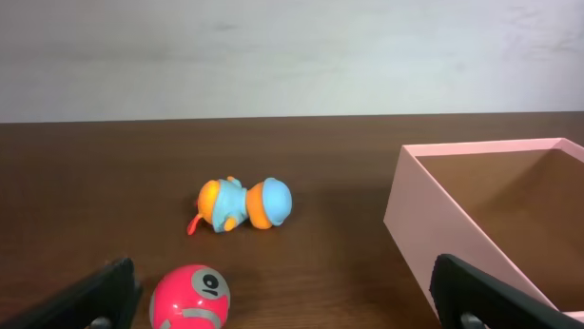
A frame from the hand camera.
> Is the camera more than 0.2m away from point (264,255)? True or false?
true
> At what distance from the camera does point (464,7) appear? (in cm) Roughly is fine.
Roughly 56cm from the viewpoint.
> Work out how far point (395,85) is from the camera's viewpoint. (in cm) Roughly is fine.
62cm, roughly.
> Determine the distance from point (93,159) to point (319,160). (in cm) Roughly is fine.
My estimate is 35cm.
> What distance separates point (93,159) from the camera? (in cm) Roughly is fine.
Depth: 47cm.
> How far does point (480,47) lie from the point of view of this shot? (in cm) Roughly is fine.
Close to 60cm.
